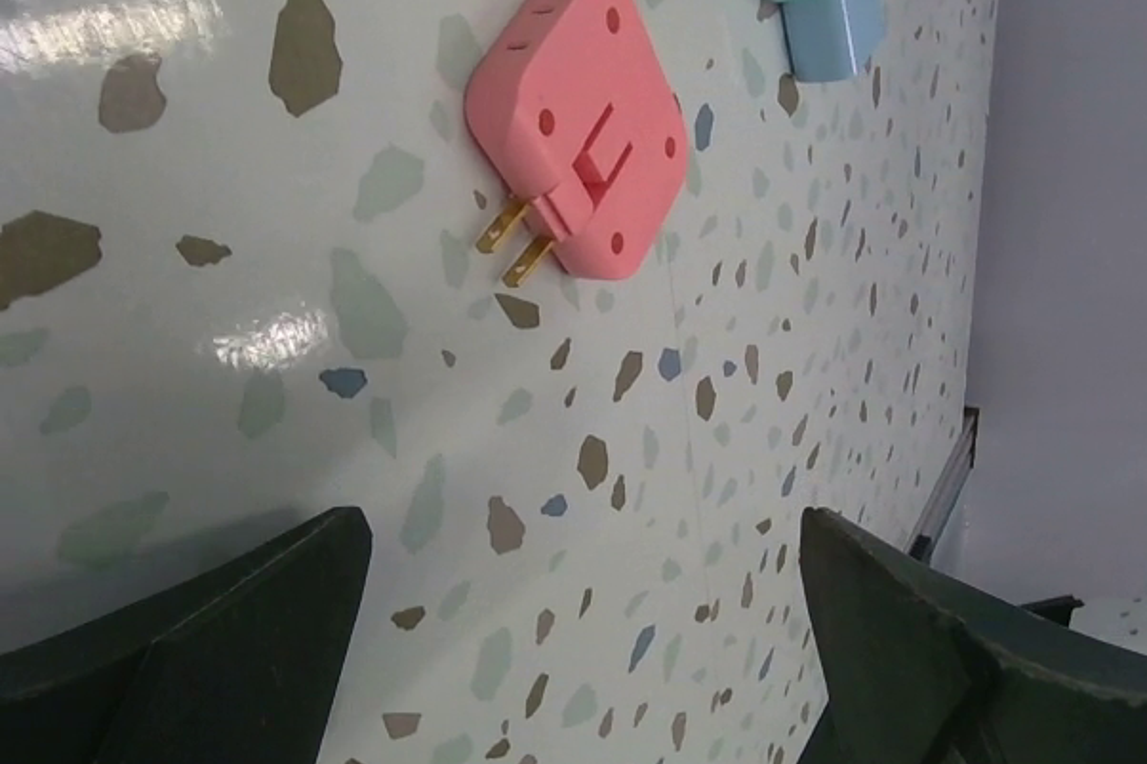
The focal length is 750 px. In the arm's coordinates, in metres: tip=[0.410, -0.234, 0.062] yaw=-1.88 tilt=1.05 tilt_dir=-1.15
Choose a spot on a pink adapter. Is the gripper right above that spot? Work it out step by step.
Pink adapter: at (574, 111)
Spot straight below the gripper: (424, 473)
Offset right in the image ≈ 0.033 m
Offset up in the image ≈ 0.083 m
Image right, in the arm's axes = (cos(yaw), sin(yaw)) = (cos(-1.88), sin(-1.88)) = (-0.304, -0.953)
Image up, in the arm's axes = (-sin(yaw), cos(yaw)) = (0.953, -0.304)
Move = offset right · image right + offset up · image up = 0.033 · (-0.304, -0.953) + 0.083 · (0.953, -0.304) = (0.069, -0.057) m
New position = tip + move = (0.410, -0.234) + (0.069, -0.057) = (0.479, -0.291) m
Length of the move = √(0.069² + (-0.057)²) = 0.089 m
Lined up (within 0.02 m)? 0.089 ≥ 0.02, so no
